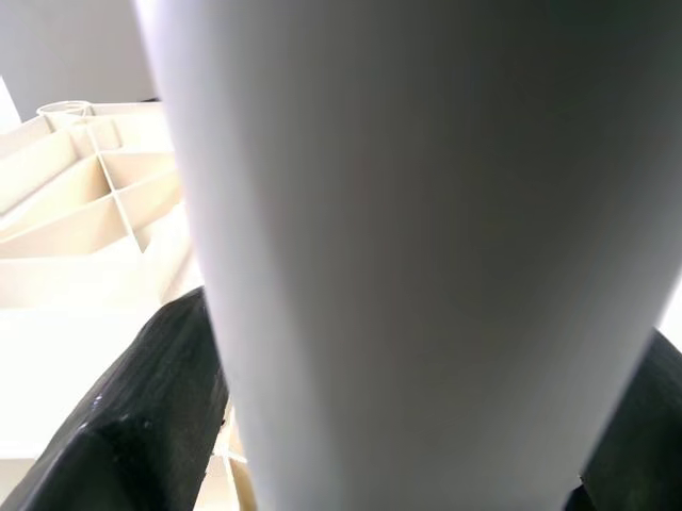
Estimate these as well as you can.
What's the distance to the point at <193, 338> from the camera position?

6.7 cm

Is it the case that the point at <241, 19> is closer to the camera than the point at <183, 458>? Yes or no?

yes

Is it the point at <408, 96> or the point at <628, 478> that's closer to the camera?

the point at <408, 96>

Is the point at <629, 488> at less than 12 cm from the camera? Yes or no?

yes

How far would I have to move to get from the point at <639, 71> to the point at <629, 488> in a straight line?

5.8 cm

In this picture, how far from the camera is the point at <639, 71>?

4.1 cm

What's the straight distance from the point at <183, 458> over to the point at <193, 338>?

1.7 cm

